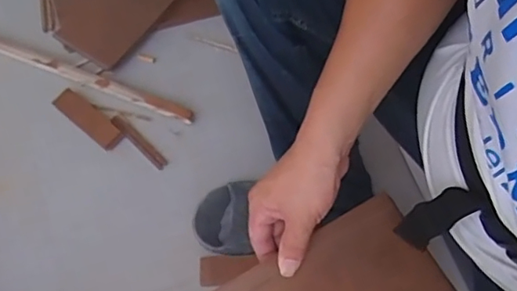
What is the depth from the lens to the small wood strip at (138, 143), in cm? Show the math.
Edge pixels: (114, 116), (164, 166)
Actual size parallel to the image plane ≈ 11.8 cm
Size in the image = √((164 − 114)² + (166 − 116)²) = 71 px
Focal length ≈ 530 px
Distance = focal length × actual size ÷ size in the image = 530 × 11.8 ÷ 71 = 88.1 cm
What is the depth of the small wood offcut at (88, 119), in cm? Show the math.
Edge pixels: (60, 94), (118, 143)
Actual size parallel to the image plane ≈ 12.7 cm
Size in the image = √((118 − 60)² + (143 − 94)²) = 76 px
Distance = focal length × actual size ÷ size in the image = 530 × 12.7 ÷ 76 = 88.6 cm
